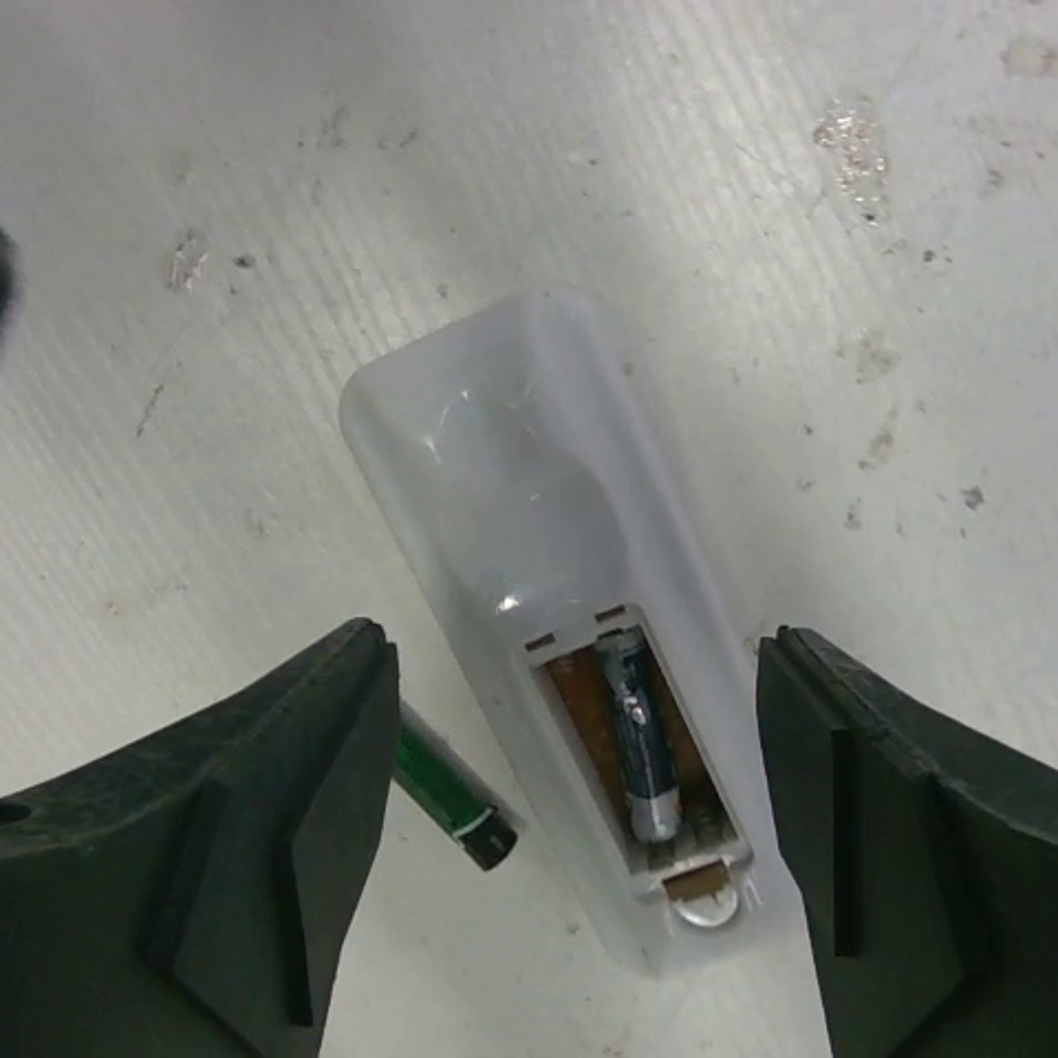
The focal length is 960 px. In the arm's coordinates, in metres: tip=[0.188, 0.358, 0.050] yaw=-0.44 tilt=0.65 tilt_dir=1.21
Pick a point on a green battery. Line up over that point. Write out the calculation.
Green battery: pixel (441, 792)
Spot straight below the gripper: (582, 612)
Offset right in the picture ≈ -0.029 m
Offset up in the picture ≈ -0.044 m
Picture right, in the arm's axes = (cos(yaw), sin(yaw)) = (cos(-0.44), sin(-0.44)) = (0.905, -0.426)
Picture up, in the arm's axes = (-sin(yaw), cos(yaw)) = (0.426, 0.905)
Move = offset right × picture right + offset up × picture up = -0.029 × (0.905, -0.426) + (-0.044) × (0.426, 0.905) = (-0.045, -0.027) m
Goal = tip + move = (0.188, 0.358) + (-0.045, -0.027) = (0.143, 0.331) m
Length of the move = √((-0.045)² + (-0.027)²) = 0.052 m
Lined up already (within 0.02 m)? 0.052 ≥ 0.02, so no
